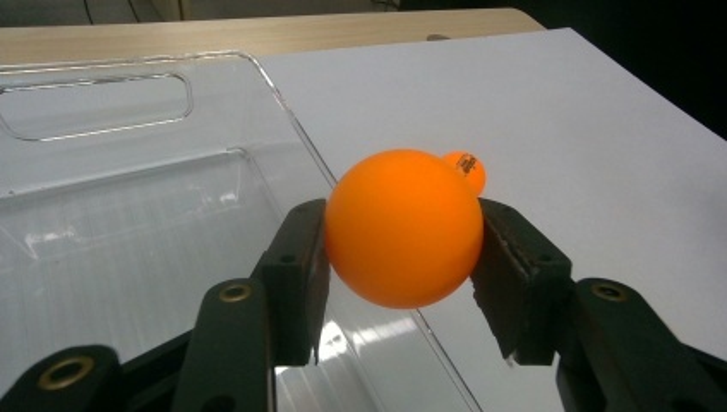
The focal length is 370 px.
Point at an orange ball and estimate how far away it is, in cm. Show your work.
Position in the image: (403, 227)
Opposite edges: (402, 308), (407, 150)
Apparent size = sqrt((407 - 402)^2 + (308 - 150)^2) = 158 px
True size: about 3.3 cm
Depth = focal length * true size / apparent size = 370 * 3.3 / 158 = 7.7 cm
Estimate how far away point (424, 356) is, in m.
0.14
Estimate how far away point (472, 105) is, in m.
0.38
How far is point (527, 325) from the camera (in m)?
0.07
